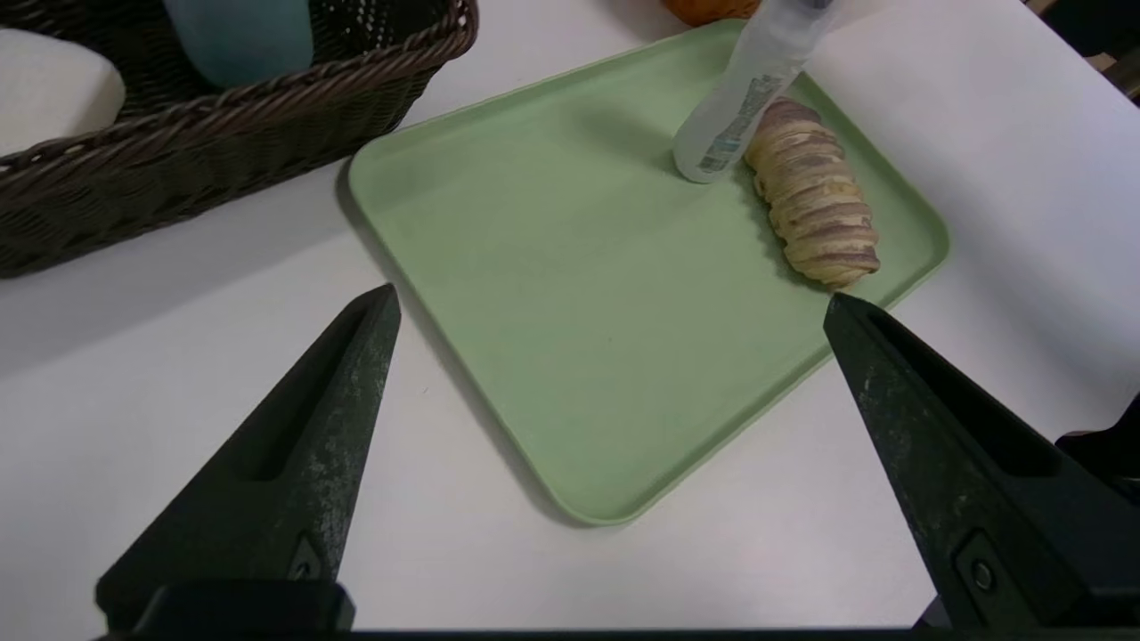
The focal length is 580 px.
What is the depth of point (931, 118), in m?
0.52
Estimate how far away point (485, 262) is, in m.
0.34
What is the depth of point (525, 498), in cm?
29.6
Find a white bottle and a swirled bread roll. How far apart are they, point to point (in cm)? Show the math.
White bottle: pixel (781, 34), depth ≈ 30.4 cm
Swirled bread roll: pixel (805, 179), depth ≈ 38.4 cm
Gap in the image plane ≈ 7.3 cm
Depth gap = 38.4 - 30.4 = 8.0 cm
Total distance = √(gap in the image plane² + depth gap²) = √(7.3² + 8.0²) = 10.8 cm
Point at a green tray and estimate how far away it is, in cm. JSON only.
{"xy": [623, 308], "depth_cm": 35.4}
